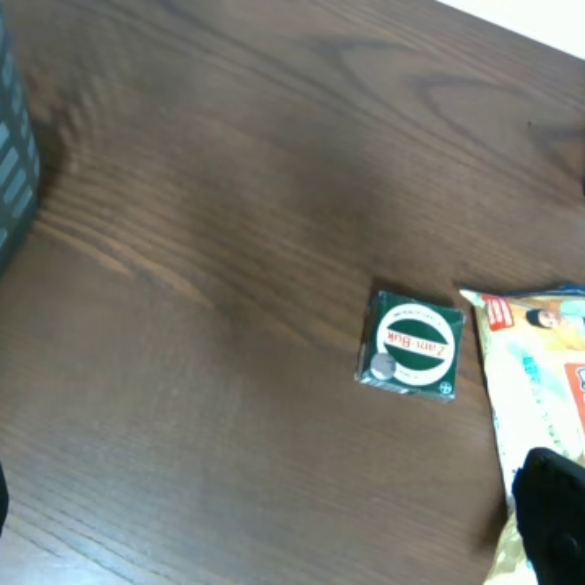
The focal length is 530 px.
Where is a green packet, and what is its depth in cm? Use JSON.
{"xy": [411, 327], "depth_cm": 35.8}
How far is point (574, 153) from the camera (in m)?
0.450
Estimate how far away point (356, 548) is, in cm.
34.1
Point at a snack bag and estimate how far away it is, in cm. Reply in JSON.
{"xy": [561, 335], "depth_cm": 34.1}
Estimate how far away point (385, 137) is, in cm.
43.1
